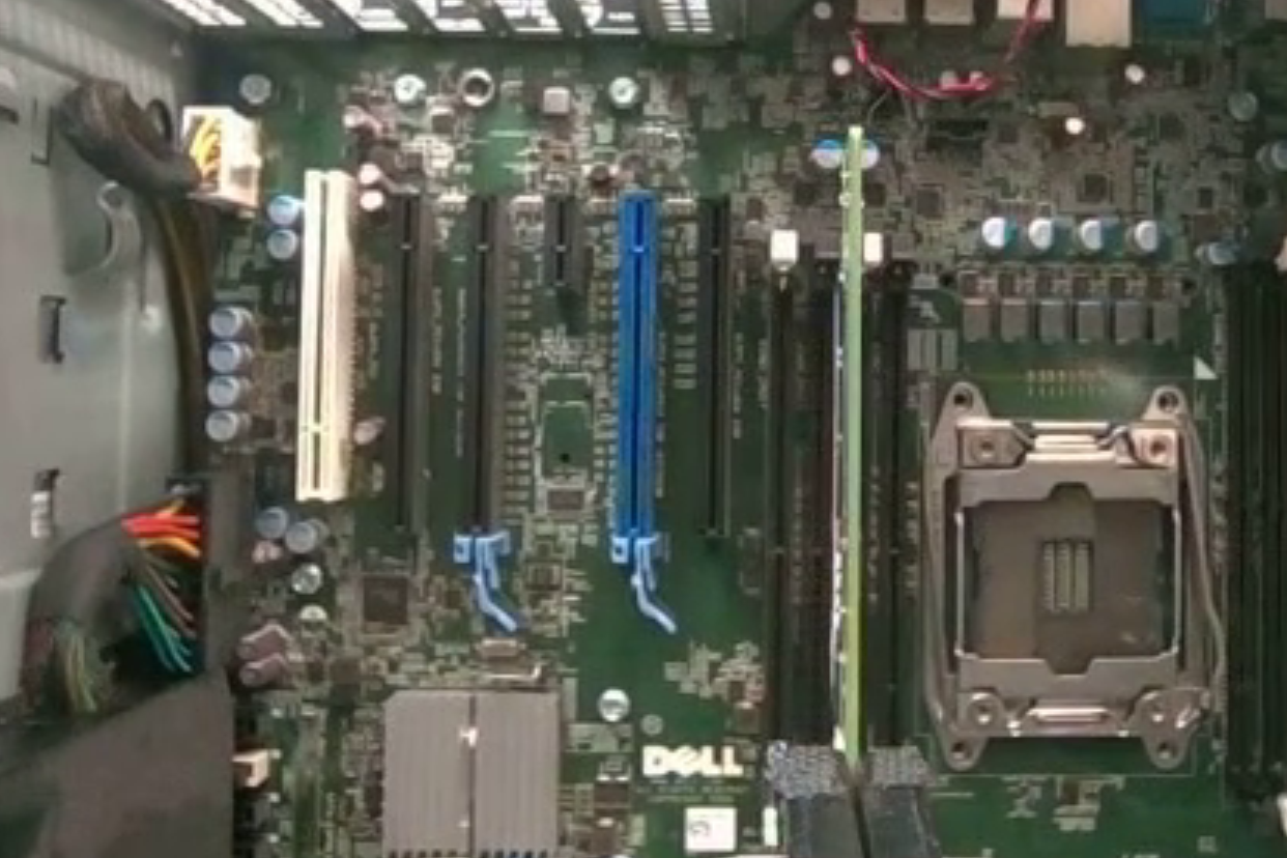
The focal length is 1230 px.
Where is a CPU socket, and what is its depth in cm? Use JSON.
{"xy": [1064, 539], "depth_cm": 33.0}
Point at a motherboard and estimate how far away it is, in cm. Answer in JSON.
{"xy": [747, 399], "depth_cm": 33.2}
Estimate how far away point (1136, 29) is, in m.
0.335
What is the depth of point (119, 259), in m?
0.294
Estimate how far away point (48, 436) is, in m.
0.269
